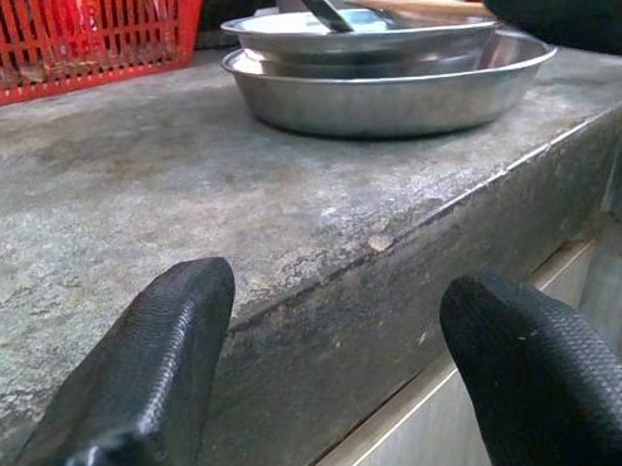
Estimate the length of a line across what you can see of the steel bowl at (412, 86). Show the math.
Physical span ≈ 14.6 cm
Edge pixels: (246, 99), (532, 77)
Span in the image = √((532 - 246)² + (99 - 77)²) = 287 px
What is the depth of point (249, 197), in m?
0.202
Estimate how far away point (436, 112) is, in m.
0.237
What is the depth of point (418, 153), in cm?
23.6
